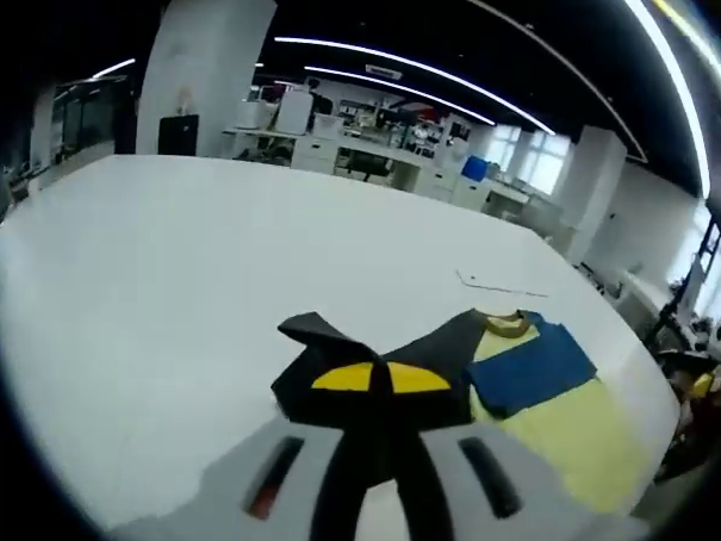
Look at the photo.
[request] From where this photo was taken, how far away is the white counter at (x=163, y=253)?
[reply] I'd say 33.3 cm.
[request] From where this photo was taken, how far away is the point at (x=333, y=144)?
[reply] I'd say 200.1 cm.
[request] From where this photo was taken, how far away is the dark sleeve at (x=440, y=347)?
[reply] I'd say 31.2 cm.
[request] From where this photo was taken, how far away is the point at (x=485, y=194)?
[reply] I'd say 230.1 cm.
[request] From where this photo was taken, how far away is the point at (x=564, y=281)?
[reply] I'd say 63.5 cm.
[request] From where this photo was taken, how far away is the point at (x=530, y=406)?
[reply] I'd say 24.0 cm.
